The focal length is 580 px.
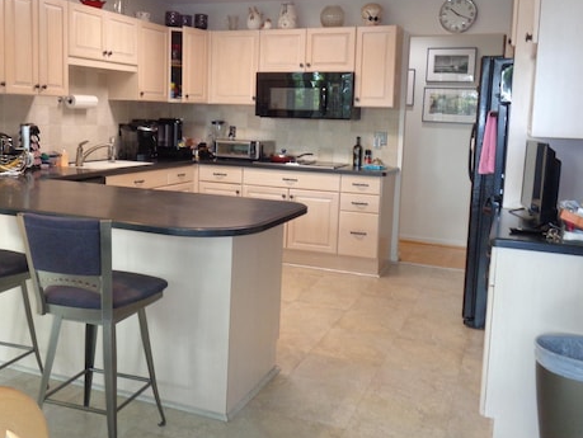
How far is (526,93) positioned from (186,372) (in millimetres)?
2414

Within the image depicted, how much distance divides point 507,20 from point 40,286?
4.45m

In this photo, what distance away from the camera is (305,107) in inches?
210

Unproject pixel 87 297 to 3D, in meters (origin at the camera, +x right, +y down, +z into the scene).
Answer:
(-0.75, 0.29, 2.11)

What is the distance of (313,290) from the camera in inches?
182

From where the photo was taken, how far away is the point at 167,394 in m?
2.69

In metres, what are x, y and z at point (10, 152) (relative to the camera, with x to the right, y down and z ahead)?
(-1.92, -0.45, 3.88)

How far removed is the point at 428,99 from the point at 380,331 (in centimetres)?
339

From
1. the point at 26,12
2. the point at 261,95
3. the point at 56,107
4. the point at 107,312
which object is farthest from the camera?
the point at 261,95

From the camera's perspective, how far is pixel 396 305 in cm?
436

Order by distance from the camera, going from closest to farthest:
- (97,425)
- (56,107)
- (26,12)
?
(97,425)
(26,12)
(56,107)

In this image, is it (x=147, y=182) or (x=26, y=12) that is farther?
(x=147, y=182)

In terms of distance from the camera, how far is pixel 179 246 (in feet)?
8.47

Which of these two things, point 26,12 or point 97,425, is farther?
point 26,12

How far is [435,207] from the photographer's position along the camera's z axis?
6554 millimetres

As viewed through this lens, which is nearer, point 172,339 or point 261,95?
point 172,339

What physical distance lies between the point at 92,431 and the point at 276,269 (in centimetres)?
110

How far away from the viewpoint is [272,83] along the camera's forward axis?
5.41 meters

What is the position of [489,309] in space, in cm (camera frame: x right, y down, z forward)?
(78, 35, 238)

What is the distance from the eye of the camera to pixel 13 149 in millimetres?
3932

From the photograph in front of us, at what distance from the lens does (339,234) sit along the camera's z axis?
512 cm

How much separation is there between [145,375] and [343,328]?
4.90ft

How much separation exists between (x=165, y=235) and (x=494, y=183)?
232 cm
